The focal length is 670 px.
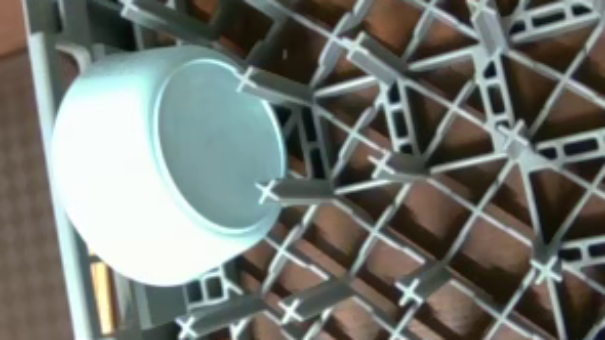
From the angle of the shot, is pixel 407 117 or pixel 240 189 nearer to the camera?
pixel 240 189

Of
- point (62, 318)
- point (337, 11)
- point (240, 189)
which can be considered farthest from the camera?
point (62, 318)

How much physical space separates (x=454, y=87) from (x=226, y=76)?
0.12 meters

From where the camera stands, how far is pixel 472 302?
0.35 meters

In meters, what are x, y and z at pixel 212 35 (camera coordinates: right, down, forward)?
(-0.054, -0.080, 0.395)

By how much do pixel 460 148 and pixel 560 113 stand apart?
0.05 meters

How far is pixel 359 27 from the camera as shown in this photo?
372 millimetres

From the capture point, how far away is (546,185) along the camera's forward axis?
33.4cm

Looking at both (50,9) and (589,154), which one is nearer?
(589,154)

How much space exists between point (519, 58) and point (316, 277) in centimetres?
15.9

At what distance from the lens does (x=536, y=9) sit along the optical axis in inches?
13.05

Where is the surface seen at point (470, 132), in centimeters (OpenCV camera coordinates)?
(8.6, -2.0, 34.6)

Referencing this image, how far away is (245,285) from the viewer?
15.55 inches

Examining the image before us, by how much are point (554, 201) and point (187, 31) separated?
21.4cm

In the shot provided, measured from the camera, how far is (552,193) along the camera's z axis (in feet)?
1.09

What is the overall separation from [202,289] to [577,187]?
0.21 m

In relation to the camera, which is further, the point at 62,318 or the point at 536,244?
the point at 62,318

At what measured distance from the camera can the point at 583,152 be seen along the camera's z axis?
326 mm

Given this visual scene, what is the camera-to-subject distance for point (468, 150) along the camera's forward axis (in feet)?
1.14

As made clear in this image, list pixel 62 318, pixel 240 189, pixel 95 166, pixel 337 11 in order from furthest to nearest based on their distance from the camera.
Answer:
pixel 62 318 → pixel 337 11 → pixel 240 189 → pixel 95 166

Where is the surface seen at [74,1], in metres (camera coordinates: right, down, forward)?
(-0.127, -0.094, 0.368)

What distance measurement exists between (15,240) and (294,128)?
22.2 cm

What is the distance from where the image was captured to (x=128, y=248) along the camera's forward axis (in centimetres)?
27.8
